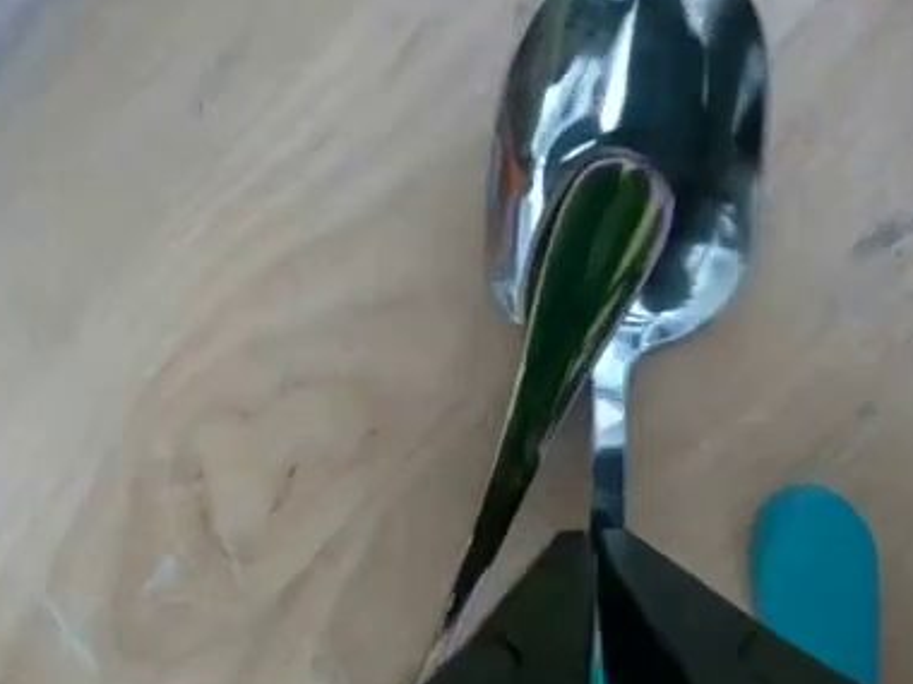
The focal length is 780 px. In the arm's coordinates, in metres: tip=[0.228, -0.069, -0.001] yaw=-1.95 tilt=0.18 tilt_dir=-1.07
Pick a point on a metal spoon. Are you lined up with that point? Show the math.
Metal spoon: at (630, 138)
Spot straight below the gripper: (571, 527)
Offset right in the image ≈ 0.004 m
Offset up in the image ≈ 0.054 m
Image right, in the arm's axes = (cos(yaw), sin(yaw)) = (cos(-1.95), sin(-1.95)) = (-0.370, -0.929)
Image up, in the arm's axes = (-sin(yaw), cos(yaw)) = (0.929, -0.370)
Move = offset right × image right + offset up × image up = 0.004 × (-0.370, -0.929) + 0.054 × (0.929, -0.370) = (0.049, -0.024) m
Goal = tip + move = (0.228, -0.069) + (0.049, -0.024) = (0.277, -0.093) m
Length of the move = √(0.049² + (-0.024)²) = 0.055 m
Lined up (within 0.02 m)? 0.055 ≥ 0.02, so no
